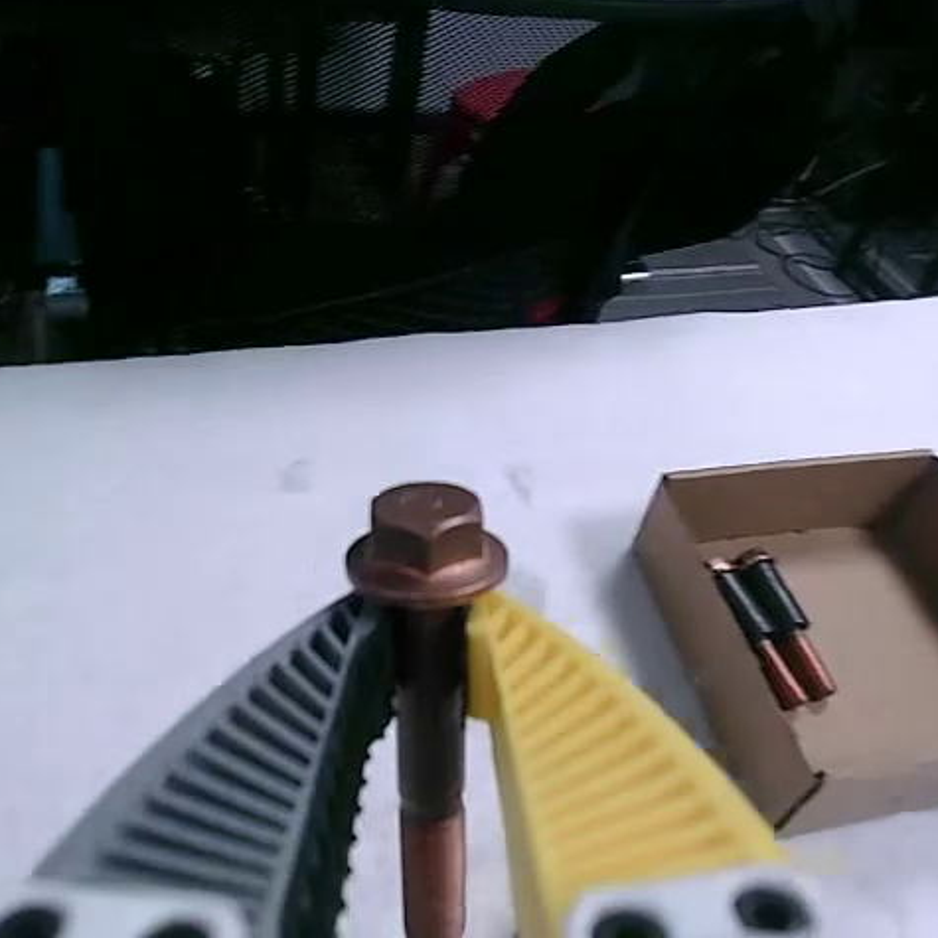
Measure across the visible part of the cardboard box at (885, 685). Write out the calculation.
Actual size ≈ 15.5 cm
Endpoints: (838, 458), (911, 810)
Apparent size = √((911 - 838)² + (810 - 458)²) = 359 px
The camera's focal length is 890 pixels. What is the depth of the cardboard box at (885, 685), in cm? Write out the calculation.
Depth = focal length · actual size / apparent size = 890 · 15.5 / 359 = 38.4 cm
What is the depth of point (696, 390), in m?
0.520
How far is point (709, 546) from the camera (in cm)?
43.4
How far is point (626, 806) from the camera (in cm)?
8.4
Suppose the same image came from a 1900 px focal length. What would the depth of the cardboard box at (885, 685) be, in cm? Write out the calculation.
Depth = focal length · actual size / apparent size = 1900 · 15.5 / 359 = 82.0 cm
